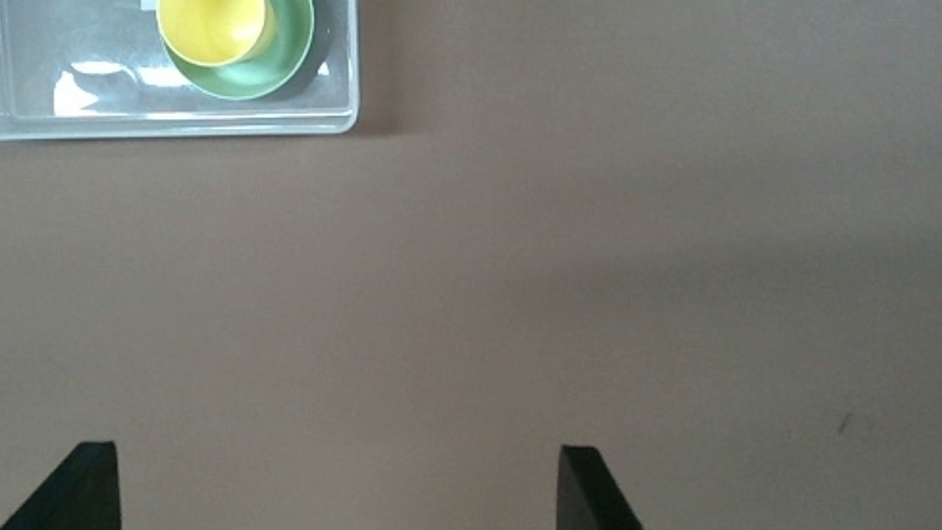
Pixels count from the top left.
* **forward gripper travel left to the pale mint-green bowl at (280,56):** 40.1 cm
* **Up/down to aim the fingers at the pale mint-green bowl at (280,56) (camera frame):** up
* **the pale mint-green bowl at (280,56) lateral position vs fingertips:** 6.8 cm to the left
